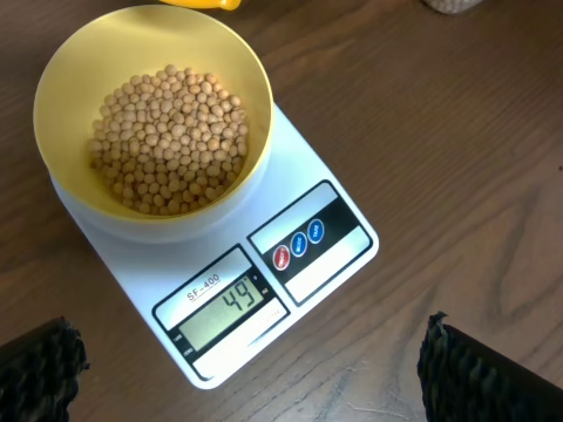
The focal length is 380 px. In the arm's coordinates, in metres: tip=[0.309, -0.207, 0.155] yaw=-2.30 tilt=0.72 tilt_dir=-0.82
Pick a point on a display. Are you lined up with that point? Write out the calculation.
Display: pixel (230, 307)
Where the gripper would land if lowered vertically: (234, 326)
Gap right in the picture ≈ -0.003 m
Gap up in the picture ≈ 0.011 m
Picture right, in the arm's axes = (cos(yaw), sin(yaw)) = (cos(-2.30), sin(-2.30)) = (-0.666, -0.746)
Picture up, in the arm's axes = (-sin(yaw), cos(yaw)) = (0.746, -0.666)
Move = gap right × picture right + gap up × picture up = -0.003 × (-0.666, -0.746) + 0.011 × (0.746, -0.666) = (0.010, -0.005) m
New position = tip + move = (0.309, -0.207) + (0.010, -0.005) = (0.319, -0.212) m
Distance to move = √(0.010² + (-0.005)²) = 0.011 m
Lined up (within 0.02 m)? 0.011 < 0.02, so yes
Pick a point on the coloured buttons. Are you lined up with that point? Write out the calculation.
Coloured buttons: pixel (299, 245)
Where the gripper would land if lowered vertically: (234, 326)
Gap right in the picture ≈ 0.040 m
Gap up in the picture ≈ 0.051 m
Picture right, in the arm's axes = (cos(yaw), sin(yaw)) = (cos(-2.30), sin(-2.30)) = (-0.666, -0.746)
Picture up, in the arm's axes = (-sin(yaw), cos(yaw)) = (0.746, -0.666)
Move = gap right × picture right + gap up × picture up = 0.040 × (-0.666, -0.746) + 0.051 × (0.746, -0.666) = (0.011, -0.064) m
New position = tip + move = (0.309, -0.207) + (0.011, -0.064) = (0.320, -0.271) m
Distance to move = √(0.011² + (-0.064)²) = 0.065 m
Lined up (within 0.02 m)? 0.065 ≥ 0.02, so no
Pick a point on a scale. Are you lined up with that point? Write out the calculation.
Scale: pixel (334, 276)
Where the gripper would land if lowered vertically: (234, 326)
Gap right in the picture ≈ 0.064 m
Gap up in the picture ≈ 0.032 m
Picture right, in the arm's axes = (cos(yaw), sin(yaw)) = (cos(-2.30), sin(-2.30)) = (-0.666, -0.746)
Picture up, in the arm's axes = (-sin(yaw), cos(yaw)) = (0.746, -0.666)
Move = gap right × picture right + gap up × picture up = 0.064 × (-0.666, -0.746) + 0.032 × (0.746, -0.666) = (-0.019, -0.069) m
New position = tip + move = (0.309, -0.207) + (-0.019, -0.069) = (0.290, -0.276) m
Distance to move = √((-0.019)² + (-0.069)²) = 0.072 m
Lined up (within 0.02 m)? 0.072 ≥ 0.02, so no
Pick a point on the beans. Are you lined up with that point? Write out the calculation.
Beans: pixel (171, 141)
Where the gripper would land if lowered vertically: (234, 326)
Gap right in the picture ≈ -0.040 m
Gap up in the picture ≈ 0.105 m
Picture right, in the arm's axes = (cos(yaw), sin(yaw)) = (cos(-2.30), sin(-2.30)) = (-0.666, -0.746)
Picture up, in the arm's axes = (-sin(yaw), cos(yaw)) = (0.746, -0.666)
Move = gap right × picture right + gap up × picture up = -0.040 × (-0.666, -0.746) + 0.105 × (0.746, -0.666) = (0.105, -0.040) m
New position = tip + move = (0.309, -0.207) + (0.105, -0.040) = (0.414, -0.247) m
Distance to move = √(0.105² + (-0.040)²) = 0.112 m
Lined up (within 0.02 m)? 0.112 ≥ 0.02, so no
